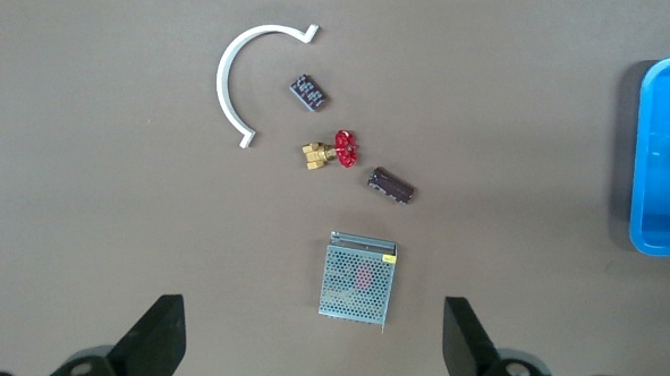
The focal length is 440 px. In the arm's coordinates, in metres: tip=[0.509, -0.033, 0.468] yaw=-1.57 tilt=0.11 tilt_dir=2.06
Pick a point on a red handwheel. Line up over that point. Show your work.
Red handwheel: at (346, 150)
Going straight down, the gripper lands at: (366, 152)
Gap right in the picture: about -0.025 m
Gap up in the picture: about 0.009 m
Picture right, in the arm's axes = (cos(yaw), sin(yaw)) = (cos(-1.57), sin(-1.57)) = (0.001, -1.000)
Picture up, in the arm's axes = (-sin(yaw), cos(yaw)) = (1.000, 0.001)
Move = gap right * picture right + gap up * picture up = -0.025 * (0.001, -1.000) + 0.009 * (1.000, 0.001) = (0.009, 0.025) m
Goal = tip + move = (0.509, -0.033) + (0.009, 0.025) = (0.518, -0.008) m
Distance to move = sqrt(0.009^2 + 0.025^2) = 0.027 m
Lined up before moving (within 0.02 m)? 0.027 >= 0.02, so no
